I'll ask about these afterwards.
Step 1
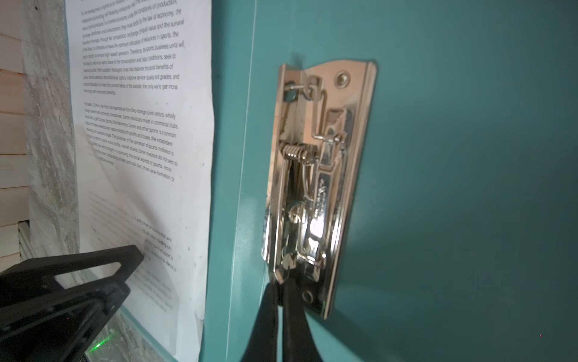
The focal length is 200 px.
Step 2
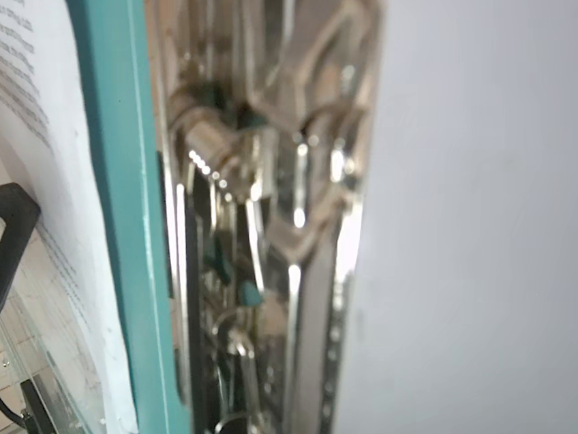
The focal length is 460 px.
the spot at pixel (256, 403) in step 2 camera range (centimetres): 7.9
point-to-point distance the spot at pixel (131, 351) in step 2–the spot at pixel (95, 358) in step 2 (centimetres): 4.6
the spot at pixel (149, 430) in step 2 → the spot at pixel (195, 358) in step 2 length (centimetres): 6.4
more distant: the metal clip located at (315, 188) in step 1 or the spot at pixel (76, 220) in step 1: spot at pixel (76, 220) in step 1
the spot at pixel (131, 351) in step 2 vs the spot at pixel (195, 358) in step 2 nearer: spot at pixel (195, 358) in step 2
